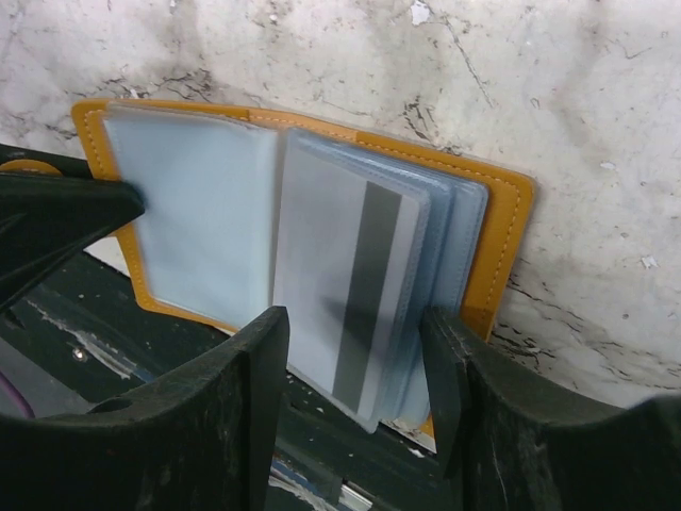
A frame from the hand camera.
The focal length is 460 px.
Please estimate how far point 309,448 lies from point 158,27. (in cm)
19.6 cm
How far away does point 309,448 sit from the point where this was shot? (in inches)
8.9 in
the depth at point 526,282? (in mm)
138 mm
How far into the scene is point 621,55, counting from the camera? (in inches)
4.2 in
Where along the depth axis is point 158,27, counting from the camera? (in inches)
7.3 in
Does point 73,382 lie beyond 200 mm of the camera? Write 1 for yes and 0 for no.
1
